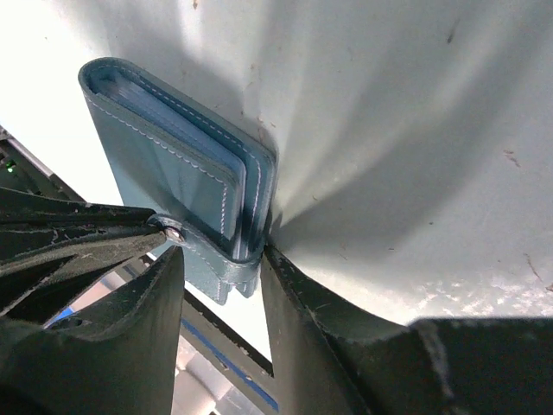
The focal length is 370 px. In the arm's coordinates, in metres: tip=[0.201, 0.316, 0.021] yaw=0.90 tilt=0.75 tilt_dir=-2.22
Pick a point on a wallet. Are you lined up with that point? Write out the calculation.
Wallet: at (192, 168)
Spot straight below the gripper: (222, 251)
Error right in the picture ≈ -0.006 m
Error up in the picture ≈ 0.048 m
Picture right, in the arm's axes = (cos(yaw), sin(yaw)) = (cos(0.90), sin(0.90)) = (0.622, 0.783)
Picture up, in the arm's axes = (-sin(yaw), cos(yaw)) = (-0.783, 0.622)
Move = error right × picture right + error up × picture up = -0.006 × (0.622, 0.783) + 0.048 × (-0.783, 0.622) = (-0.041, 0.025) m
Target = tip + move = (0.201, 0.316) + (-0.041, 0.025) = (0.160, 0.341) m
Distance to move = √((-0.041)² + 0.025²) = 0.048 m
Lined up (within 0.02 m)? 0.048 ≥ 0.02, so no
